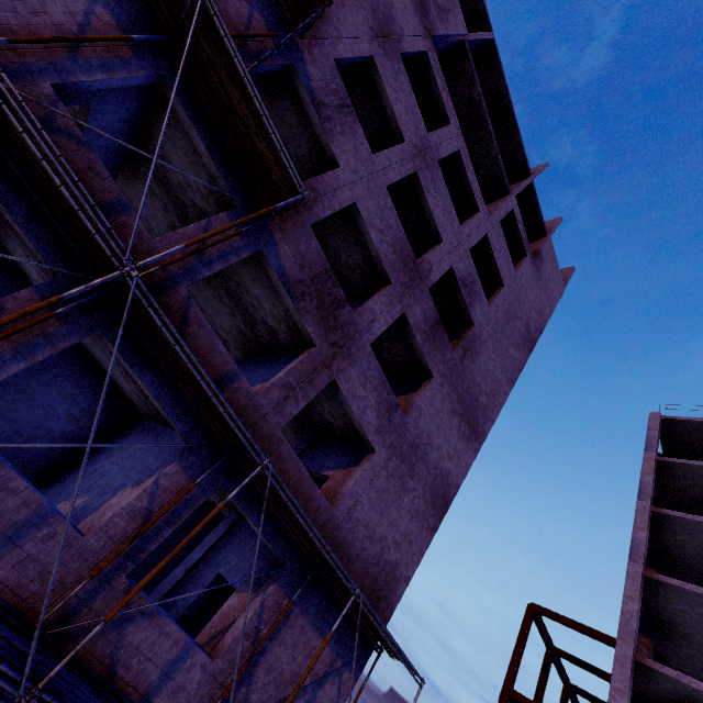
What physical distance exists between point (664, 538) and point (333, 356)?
24.1m

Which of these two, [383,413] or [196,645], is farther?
[383,413]

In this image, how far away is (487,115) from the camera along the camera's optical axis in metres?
18.4

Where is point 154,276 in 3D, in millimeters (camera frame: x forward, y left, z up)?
(7137, 4003, 1528)

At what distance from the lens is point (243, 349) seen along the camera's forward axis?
1402 cm

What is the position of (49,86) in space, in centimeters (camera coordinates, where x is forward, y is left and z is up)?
(620, 532, 468)

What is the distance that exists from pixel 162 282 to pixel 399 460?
28.9ft

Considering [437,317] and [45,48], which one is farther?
[437,317]

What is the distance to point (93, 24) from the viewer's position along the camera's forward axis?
6.70 meters

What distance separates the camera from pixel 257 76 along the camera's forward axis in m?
10.5

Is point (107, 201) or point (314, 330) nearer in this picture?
point (107, 201)

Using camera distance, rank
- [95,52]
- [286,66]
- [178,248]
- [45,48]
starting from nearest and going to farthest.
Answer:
[178,248]
[45,48]
[95,52]
[286,66]

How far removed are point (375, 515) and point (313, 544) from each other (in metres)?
3.12

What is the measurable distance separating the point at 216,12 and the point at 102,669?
39.6 feet

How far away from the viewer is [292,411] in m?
9.13

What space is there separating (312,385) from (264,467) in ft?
10.9

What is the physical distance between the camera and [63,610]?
5883 mm

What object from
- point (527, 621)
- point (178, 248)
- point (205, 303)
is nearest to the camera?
point (178, 248)

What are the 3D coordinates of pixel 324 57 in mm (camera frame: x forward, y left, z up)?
(10680, 818, 8928)

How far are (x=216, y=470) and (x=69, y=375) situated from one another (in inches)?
337

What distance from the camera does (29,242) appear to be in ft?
19.4

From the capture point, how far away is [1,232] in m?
9.48

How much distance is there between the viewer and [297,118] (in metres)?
11.3
